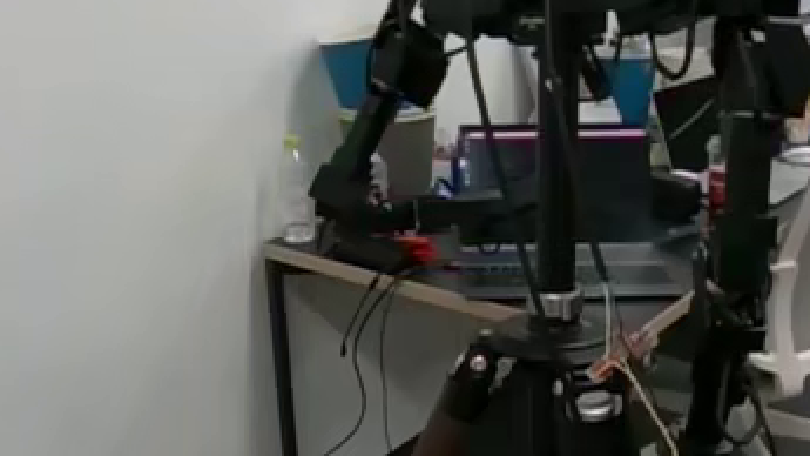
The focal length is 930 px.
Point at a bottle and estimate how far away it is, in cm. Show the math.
Position in the image: (292, 215)
Edge pixels: (297, 135), (297, 243)
Size in pixels = 243 - 135 = 108 px
True size ≈ 21.4 cm
Distance = focal length * true size / size in pixels = 930 * 21.4 / 108 = 184.3 cm
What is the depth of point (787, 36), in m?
0.59
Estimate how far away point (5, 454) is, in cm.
151.4
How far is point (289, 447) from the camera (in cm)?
202.8
